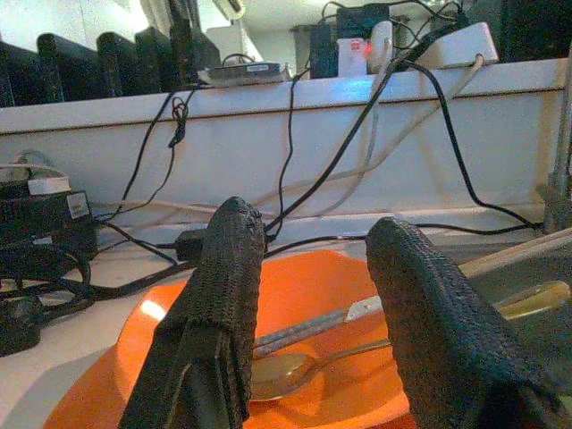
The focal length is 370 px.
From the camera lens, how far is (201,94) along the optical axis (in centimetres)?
50.5

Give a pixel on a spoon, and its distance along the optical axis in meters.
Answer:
(304, 372), 0.232 meters

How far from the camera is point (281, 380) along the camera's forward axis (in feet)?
0.748

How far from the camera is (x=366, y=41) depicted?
1.729ft

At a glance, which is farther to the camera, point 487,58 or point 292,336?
point 487,58

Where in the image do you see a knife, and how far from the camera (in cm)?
(313, 327), 24.0 cm

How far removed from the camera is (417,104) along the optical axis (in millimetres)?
489

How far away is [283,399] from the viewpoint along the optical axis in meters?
0.223

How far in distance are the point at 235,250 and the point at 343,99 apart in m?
0.454

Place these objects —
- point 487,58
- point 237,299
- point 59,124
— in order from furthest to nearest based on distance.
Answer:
point 59,124, point 487,58, point 237,299

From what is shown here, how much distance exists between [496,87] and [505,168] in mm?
113

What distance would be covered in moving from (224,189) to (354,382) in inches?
14.75

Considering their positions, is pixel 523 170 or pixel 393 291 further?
pixel 523 170

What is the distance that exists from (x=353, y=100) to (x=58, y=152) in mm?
459

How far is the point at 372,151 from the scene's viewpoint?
0.503m

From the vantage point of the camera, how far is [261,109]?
505 millimetres

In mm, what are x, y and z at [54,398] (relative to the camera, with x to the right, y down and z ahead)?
(-165, 127, 252)

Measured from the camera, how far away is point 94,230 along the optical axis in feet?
1.794

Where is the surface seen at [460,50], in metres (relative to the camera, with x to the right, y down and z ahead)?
(0.214, -0.208, 0.449)
